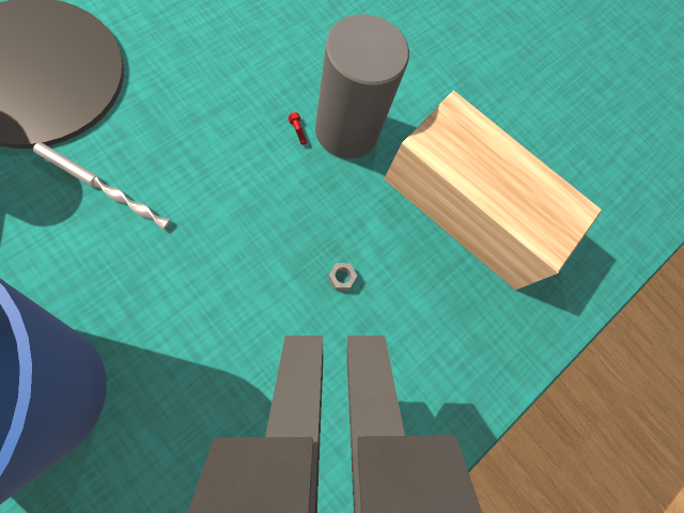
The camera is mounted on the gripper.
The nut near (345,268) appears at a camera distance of 22.6 centimetres.
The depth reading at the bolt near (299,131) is 24.5 centimetres.
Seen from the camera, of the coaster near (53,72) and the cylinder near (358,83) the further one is the coaster.
